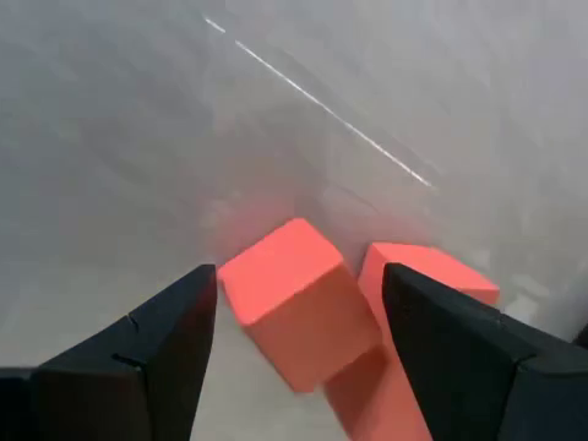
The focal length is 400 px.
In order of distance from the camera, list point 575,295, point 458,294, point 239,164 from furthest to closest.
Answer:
point 575,295 → point 239,164 → point 458,294

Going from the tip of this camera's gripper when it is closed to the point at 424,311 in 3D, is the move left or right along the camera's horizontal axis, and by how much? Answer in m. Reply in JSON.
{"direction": "right", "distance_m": 0.024}

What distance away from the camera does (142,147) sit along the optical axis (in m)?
0.10

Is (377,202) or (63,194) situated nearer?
(63,194)

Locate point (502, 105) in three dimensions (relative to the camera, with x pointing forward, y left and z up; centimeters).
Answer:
(13.2, -6.8, 3.7)

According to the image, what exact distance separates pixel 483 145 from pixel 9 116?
0.453 ft

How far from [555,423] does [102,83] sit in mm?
108

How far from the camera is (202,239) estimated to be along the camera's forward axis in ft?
0.38

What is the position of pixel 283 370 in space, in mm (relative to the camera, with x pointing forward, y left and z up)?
(100, 3, -38)

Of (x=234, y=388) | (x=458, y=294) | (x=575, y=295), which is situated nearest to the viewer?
(x=458, y=294)

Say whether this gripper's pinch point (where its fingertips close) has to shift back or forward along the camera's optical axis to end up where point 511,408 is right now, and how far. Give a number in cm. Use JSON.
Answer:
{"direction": "back", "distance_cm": 4.6}

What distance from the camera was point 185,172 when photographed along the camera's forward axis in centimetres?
10.6

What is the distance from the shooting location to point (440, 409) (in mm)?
84

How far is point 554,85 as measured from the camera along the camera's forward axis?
13.6 cm

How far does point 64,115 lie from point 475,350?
0.336 feet

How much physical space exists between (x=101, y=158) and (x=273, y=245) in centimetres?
5.2

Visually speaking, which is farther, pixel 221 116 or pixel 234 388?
pixel 234 388

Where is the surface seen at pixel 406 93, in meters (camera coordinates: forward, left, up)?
(0.119, -0.033, 0.038)

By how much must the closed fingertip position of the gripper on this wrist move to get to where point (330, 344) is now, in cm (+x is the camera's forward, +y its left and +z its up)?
(-0.6, -0.5, -1.5)

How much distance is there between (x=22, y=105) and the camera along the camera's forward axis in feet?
0.29

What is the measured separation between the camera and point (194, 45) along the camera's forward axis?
96mm

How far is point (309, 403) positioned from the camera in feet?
0.50

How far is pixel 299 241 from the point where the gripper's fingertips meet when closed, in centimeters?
1.2

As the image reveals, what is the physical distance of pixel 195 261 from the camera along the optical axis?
116mm

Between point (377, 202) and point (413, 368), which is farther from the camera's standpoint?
point (377, 202)

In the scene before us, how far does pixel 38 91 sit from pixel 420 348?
0.11 metres
